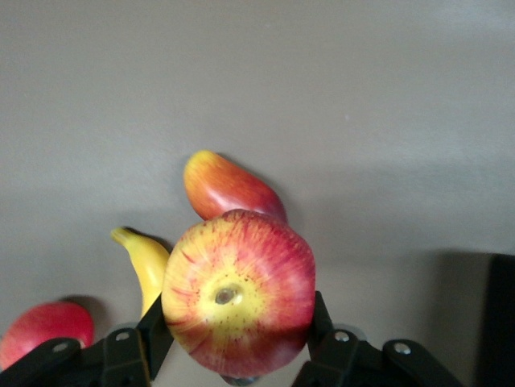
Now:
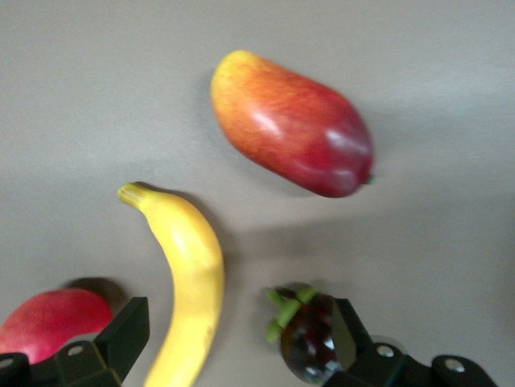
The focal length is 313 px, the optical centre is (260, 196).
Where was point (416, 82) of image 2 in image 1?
[324, 177]
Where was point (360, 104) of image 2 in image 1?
[286, 188]
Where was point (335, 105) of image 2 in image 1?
[259, 193]
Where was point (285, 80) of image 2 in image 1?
[230, 174]
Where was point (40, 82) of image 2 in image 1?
[66, 151]
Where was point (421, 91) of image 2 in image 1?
[327, 183]
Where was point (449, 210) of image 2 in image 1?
[345, 266]
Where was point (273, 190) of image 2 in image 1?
hidden
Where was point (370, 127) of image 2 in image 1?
[292, 204]
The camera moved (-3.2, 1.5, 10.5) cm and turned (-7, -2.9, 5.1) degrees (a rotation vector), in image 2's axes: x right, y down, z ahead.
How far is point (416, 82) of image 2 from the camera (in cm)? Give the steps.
Match in image 1: (324, 177)
Lens distortion: small
Corrected for the turn = (324, 177) rotated by (7, 2.9, -5.1) degrees = (338, 131)
Parallax in x = 338 - 416 = -78 px
Pixels from centre = 338 - 260 = 78 px
Depth = (focal length × move right - pixels from centre × move ahead) / parallax = (313 × (-3.2) - 78 × 10.5) / (-78) = (-1001.6 - 819) / (-78) = -1820.6 / (-78) = 23.3 cm
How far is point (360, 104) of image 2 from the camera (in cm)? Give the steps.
Match in image 1: (286, 188)
Lens distortion: small
Corrected for the turn = (286, 188) rotated by (7, 2.9, -5.1) degrees = (300, 146)
Parallax in x = 300 - 360 = -60 px
Pixels from centre = 300 - 260 = 40 px
Depth = (focal length × move right - pixels from centre × move ahead) / parallax = (313 × (-3.2) - 40 × 10.5) / (-60) = (-1001.6 - 420) / (-60) = -1421.6 / (-60) = 23.7 cm
